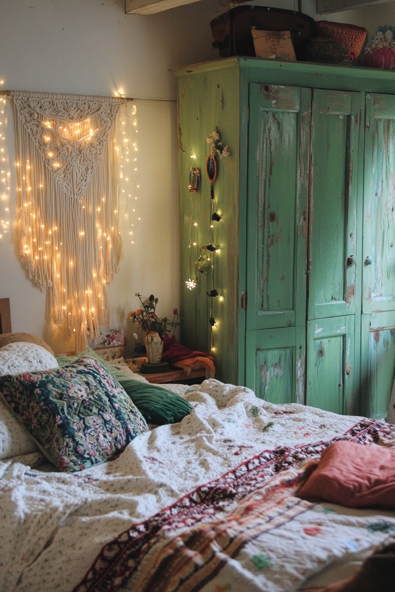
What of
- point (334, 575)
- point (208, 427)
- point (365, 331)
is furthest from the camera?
point (365, 331)

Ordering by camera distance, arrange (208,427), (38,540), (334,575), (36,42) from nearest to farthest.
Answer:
(334,575) < (38,540) < (208,427) < (36,42)

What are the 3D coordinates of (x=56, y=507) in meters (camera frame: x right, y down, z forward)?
(-0.38, 0.57, 1.67)

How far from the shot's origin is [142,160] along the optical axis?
11.3ft

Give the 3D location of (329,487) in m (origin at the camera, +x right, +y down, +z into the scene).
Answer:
(0.35, 0.51, 1.66)

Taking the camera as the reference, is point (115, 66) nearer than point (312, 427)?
No

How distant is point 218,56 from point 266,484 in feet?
8.51

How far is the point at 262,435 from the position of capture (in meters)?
2.21

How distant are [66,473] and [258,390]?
59.9 inches

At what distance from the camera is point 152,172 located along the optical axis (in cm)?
347

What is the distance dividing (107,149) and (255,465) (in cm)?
199

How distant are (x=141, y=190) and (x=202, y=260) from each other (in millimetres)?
519

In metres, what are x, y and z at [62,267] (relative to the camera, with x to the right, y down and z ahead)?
(-0.69, -0.15, 3.20)

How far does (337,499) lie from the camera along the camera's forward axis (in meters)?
1.65

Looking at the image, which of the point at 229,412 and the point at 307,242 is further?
the point at 307,242

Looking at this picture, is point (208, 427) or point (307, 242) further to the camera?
point (307, 242)

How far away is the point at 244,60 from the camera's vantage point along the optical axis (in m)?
2.99

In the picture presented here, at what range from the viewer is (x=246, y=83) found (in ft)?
9.97

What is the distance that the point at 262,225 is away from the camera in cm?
318

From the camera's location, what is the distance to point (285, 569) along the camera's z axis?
1348 millimetres

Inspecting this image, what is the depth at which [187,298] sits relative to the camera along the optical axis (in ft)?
11.7

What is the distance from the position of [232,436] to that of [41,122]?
6.04ft

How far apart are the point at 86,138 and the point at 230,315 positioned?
1171mm
